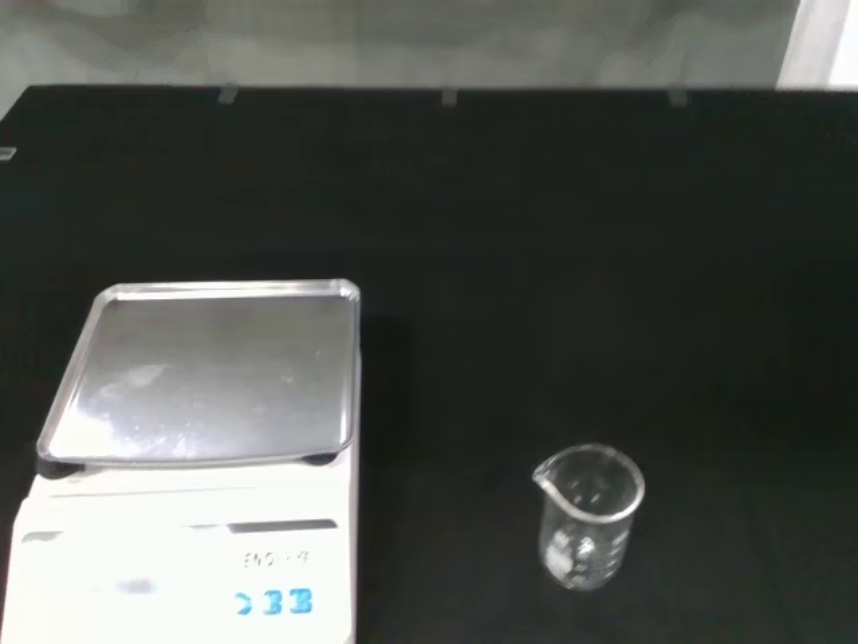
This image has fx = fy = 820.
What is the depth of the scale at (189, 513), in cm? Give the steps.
Physical size ~ 18.1 cm
Edge pixels: (40, 462), (357, 462)
Apparent size = 357 - 40 = 317 px
Distance = focal length * physical size / apparent size = 820 * 18.1 / 317 = 46.8 cm
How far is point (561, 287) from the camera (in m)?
0.703
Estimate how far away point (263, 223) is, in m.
0.769
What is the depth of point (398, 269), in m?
0.720
